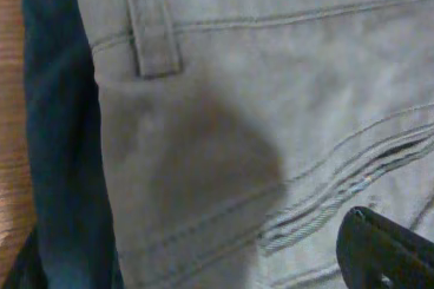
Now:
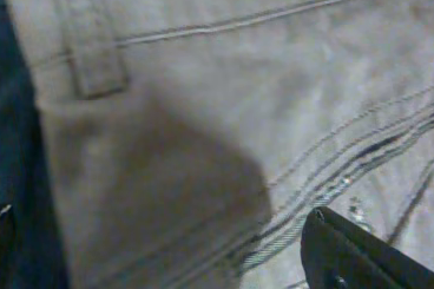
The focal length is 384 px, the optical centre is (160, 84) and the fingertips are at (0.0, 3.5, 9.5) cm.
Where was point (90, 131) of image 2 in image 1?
[145, 109]
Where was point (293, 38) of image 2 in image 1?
[329, 39]
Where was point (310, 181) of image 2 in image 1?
[335, 175]
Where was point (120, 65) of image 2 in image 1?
[177, 49]
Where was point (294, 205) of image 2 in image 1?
[319, 196]
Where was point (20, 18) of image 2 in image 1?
out of view
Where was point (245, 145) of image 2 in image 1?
[281, 136]
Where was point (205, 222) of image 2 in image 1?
[241, 204]
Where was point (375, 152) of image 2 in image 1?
[395, 155]
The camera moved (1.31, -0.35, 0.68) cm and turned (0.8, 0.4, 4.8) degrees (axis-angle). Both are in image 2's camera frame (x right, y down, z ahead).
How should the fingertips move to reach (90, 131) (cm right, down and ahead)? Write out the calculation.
In image 1: (145, 109)
Lens distortion: small
Corrected for the turn = (145, 109) rotated by (-0.8, -0.4, -4.8) degrees = (145, 116)
Shift in x = 145 - 90 = 55 px
Pixels from centre = 145 - 160 = -15 px
Depth = (focal length * move right - pixels from centre * move ahead) / shift = (384 * 1.31 - (-15) * 0.68) / 55 = (503.04 - (-10.2)) / 55 = 513.24 / 55 = 9.3 cm
Right of the camera = (x - centre x) * depth / focal length = (90 - 160) * 9.3 / 384 = -1.7 cm
Down from the camera = (y - centre y) * depth / focal length = (131 - 84) * 9.3 / 384 = 1.1 cm
From the fingertips = (right, down, depth) - fingertips = (-1.7, 1.1, 9.3) - (0.0, 3.5, 9.5) = (-1.7, -2.4, -0.2) cm
If I closed now, would that point be between the fingertips? no
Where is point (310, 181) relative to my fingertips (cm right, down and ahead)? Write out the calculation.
In image 1: (335, 175)
Lens distortion: small
Corrected for the turn = (335, 175) rotated by (-0.8, -0.4, -4.8) degrees = (340, 165)
Shift in x = 340 - 310 = 30 px
Pixels from centre = 340 - 160 = 180 px
Depth = (focal length * move right - pixels from centre * move ahead) / shift = (384 * 1.31 - 180 * 0.68) / 30 = (503.04 - 122.4) / 30 = 380.64 / 30 = 12.7 cm
Right of the camera = (x - centre x) * depth / focal length = (310 - 160) * 12.7 / 384 = 5.0 cm
Down from the camera = (y - centre y) * depth / focal length = (181 - 84) * 12.7 / 384 = 3.2 cm
From the fingertips = (right, down, depth) - fingertips = (5.0, 3.2, 12.7) - (0.0, 3.5, 9.5) = (5.0, -0.3, 3.2) cm
If I closed now, would that point be between the fingertips? no
